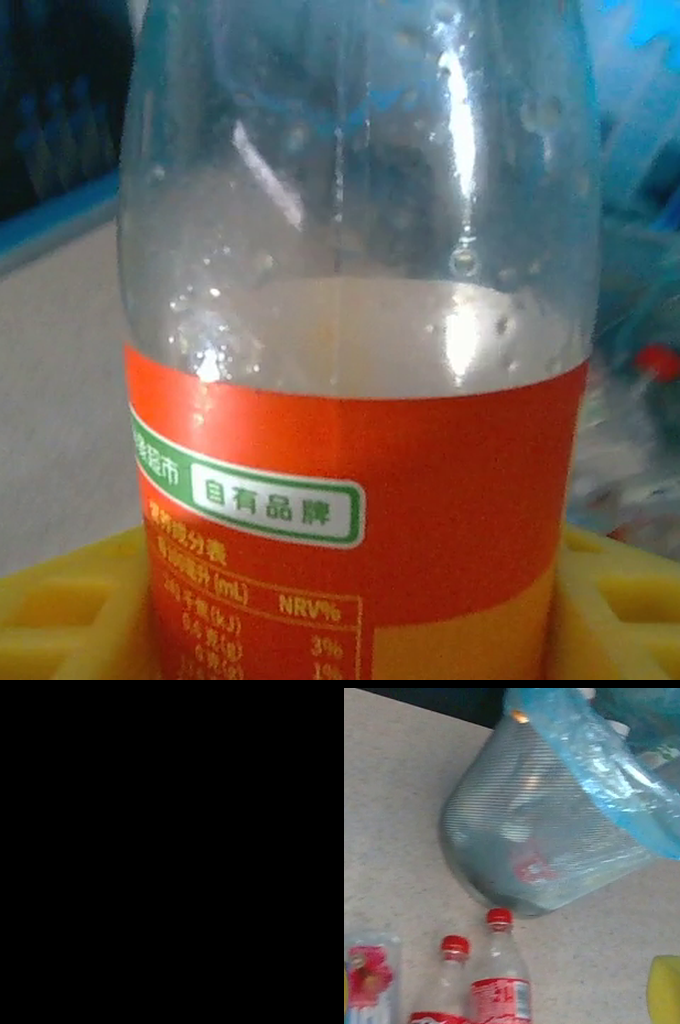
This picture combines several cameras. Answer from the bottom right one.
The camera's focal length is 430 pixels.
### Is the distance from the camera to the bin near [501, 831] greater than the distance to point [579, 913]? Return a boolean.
False

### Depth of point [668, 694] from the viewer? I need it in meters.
The camera is 0.488 meters from point [668, 694].

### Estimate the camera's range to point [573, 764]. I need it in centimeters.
It's 32.7 centimeters away.

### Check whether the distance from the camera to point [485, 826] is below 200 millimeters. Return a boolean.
False

